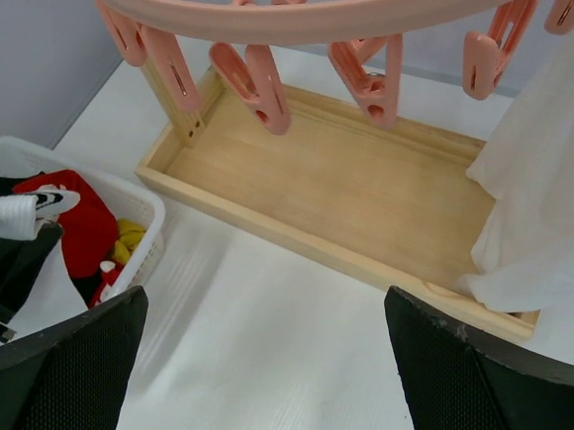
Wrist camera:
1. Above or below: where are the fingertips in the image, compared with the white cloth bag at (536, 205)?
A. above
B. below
B.
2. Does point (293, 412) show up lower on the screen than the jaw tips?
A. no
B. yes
B.
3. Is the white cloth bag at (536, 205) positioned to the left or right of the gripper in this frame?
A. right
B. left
A.
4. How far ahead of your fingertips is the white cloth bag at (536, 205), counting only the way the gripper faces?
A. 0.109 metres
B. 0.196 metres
B.
